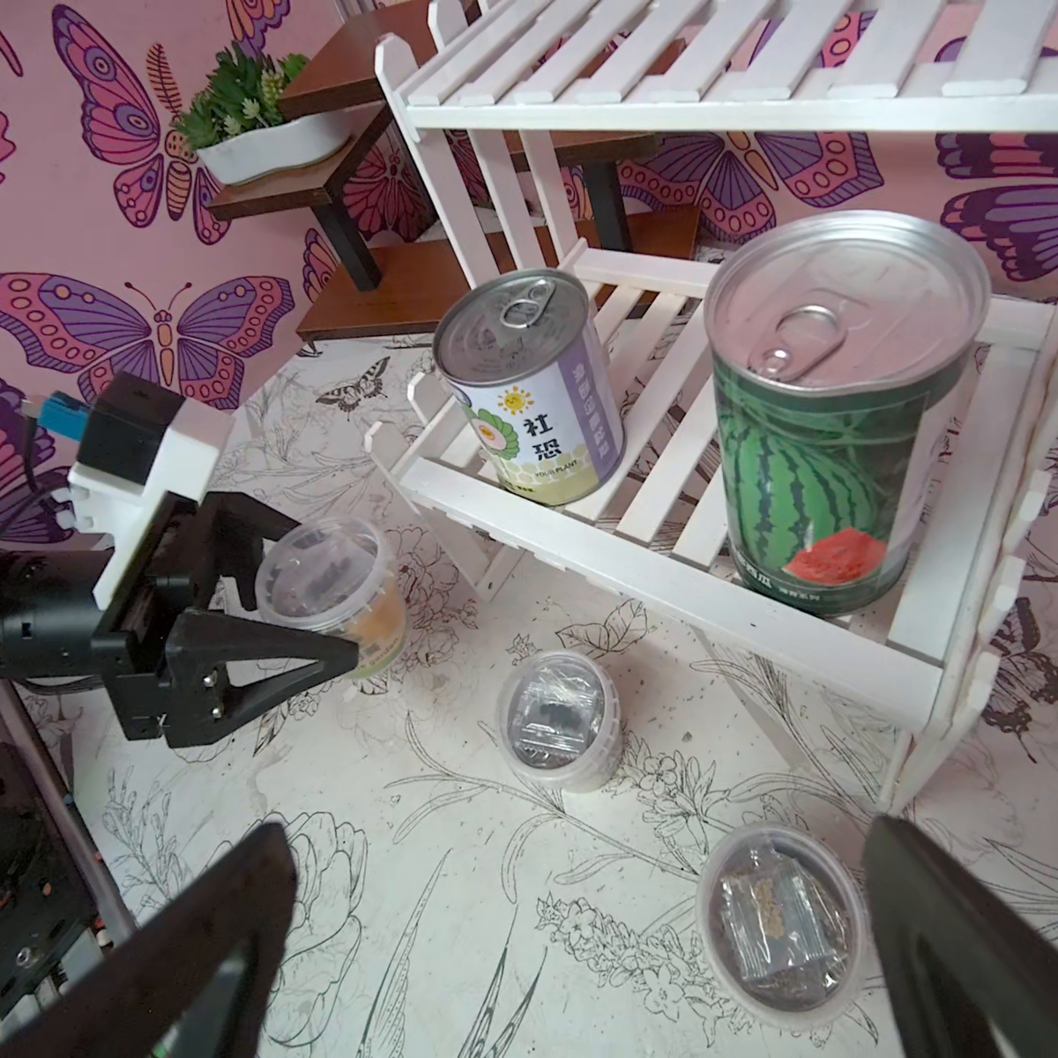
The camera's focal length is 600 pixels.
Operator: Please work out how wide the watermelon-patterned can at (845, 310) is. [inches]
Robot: A grasp on the watermelon-patterned can at (845, 310) requires a jaw opening of about 2.7 inches.
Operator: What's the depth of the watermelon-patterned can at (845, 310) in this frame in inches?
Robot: Relative to the camera, the watermelon-patterned can at (845, 310) sits at a depth of 6.8 inches.
